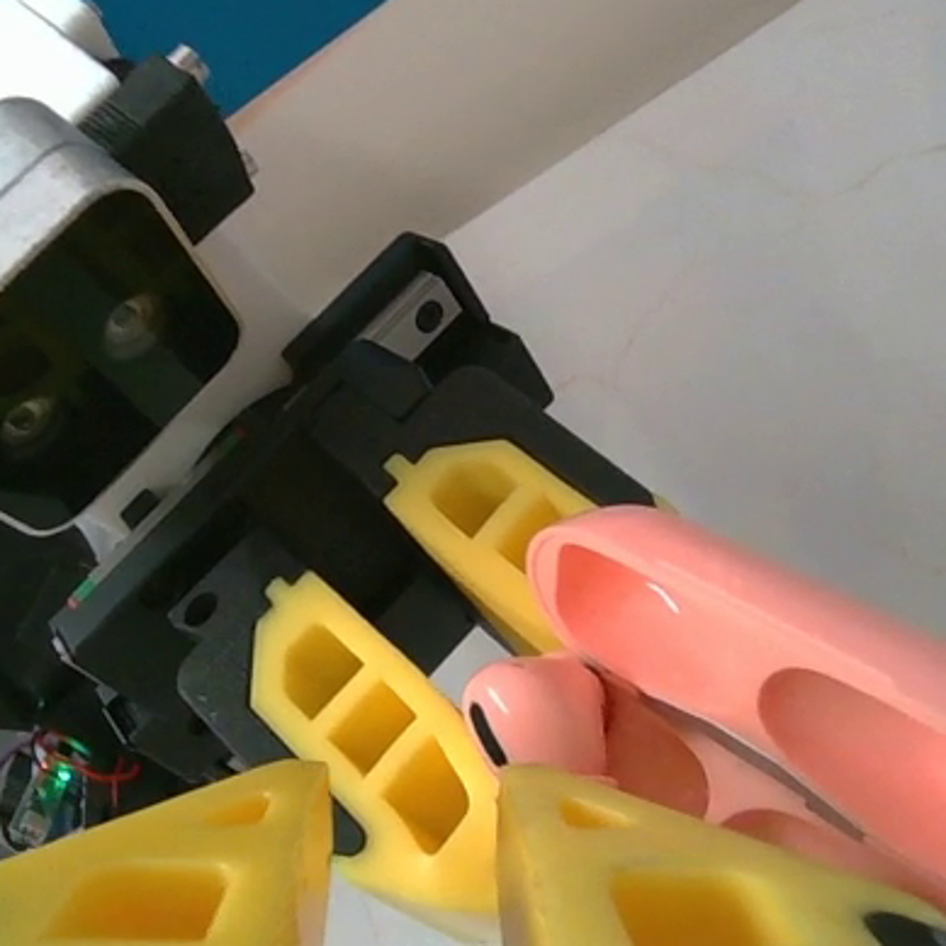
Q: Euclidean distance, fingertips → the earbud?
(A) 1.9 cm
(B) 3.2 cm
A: (A) 1.9 cm
